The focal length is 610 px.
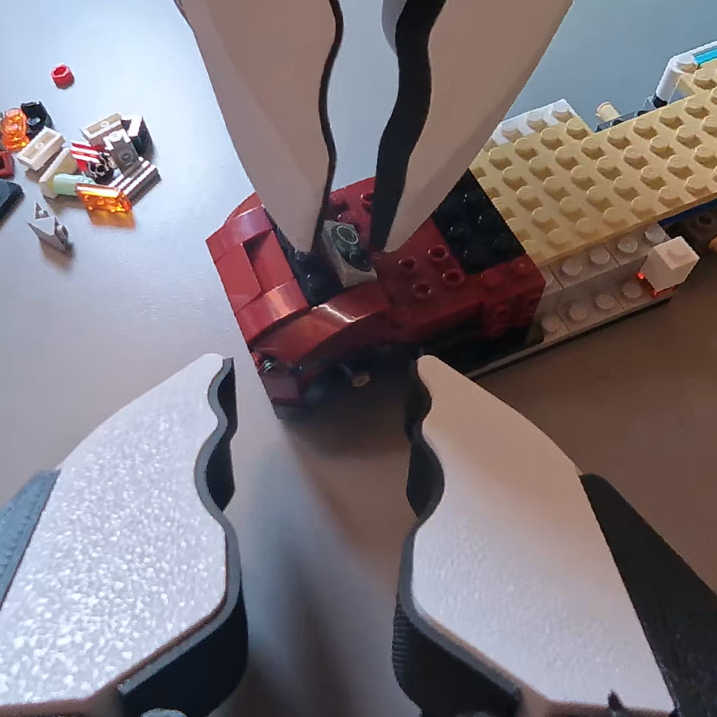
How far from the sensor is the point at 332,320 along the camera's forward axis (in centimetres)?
13.5

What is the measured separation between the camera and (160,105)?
227 millimetres

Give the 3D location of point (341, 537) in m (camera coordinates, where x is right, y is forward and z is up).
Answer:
(-0.004, 0.148, -0.045)

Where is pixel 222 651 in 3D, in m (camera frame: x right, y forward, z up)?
(-0.016, 0.069, -0.035)

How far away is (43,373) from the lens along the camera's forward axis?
17.5 centimetres

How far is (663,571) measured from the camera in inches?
3.07

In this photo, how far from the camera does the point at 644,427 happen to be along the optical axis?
159mm

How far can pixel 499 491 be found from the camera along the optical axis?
9.0cm

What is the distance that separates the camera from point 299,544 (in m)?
0.148

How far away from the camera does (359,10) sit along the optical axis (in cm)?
24.6

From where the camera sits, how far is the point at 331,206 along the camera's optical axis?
0.520 ft
